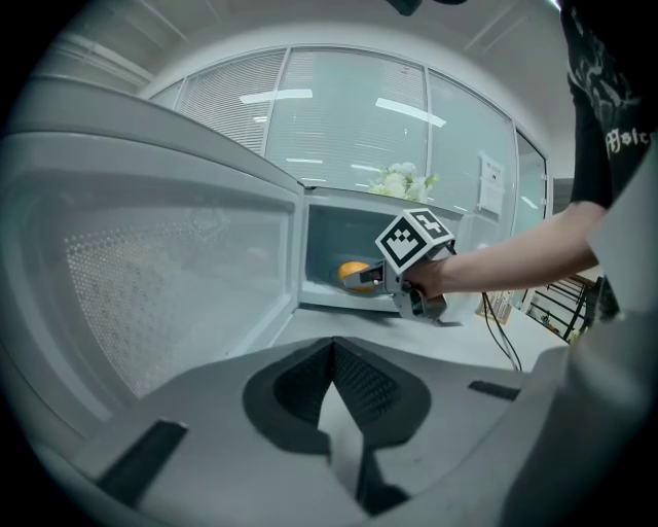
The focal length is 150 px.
Not the pixel distance, the real one: how far is the spot at (282, 175) from the spot at (214, 237)? (Unit: centimetres) Leave out the unit.
11.7
The spot at (397, 124) — depth? (Unit: centimetres) Leave out the unit.
76.8
Estimate how far from the lens the spot at (215, 275) is. (Unit: centimetres) Leave out the unit.
11.2
Assess if the spot at (282, 175) is at a larger distance from the camera than the spot at (214, 237). (Y/N)
Y
Give me the depth of the spot at (438, 168). (Unit: centimetres) Leave out the unit.
83.9
How far is the spot at (351, 184) from the spot at (428, 131)? (Unit: centimetres) Leave out the unit.
70.2
Depth to the spot at (428, 131), please. (Unit: centimetres) Leave out the unit.
76.7
Estimate how far the spot at (397, 124) lies from the spot at (215, 275) in the physical scene. (Unit: centimetres) Leave out the unit.
125.1
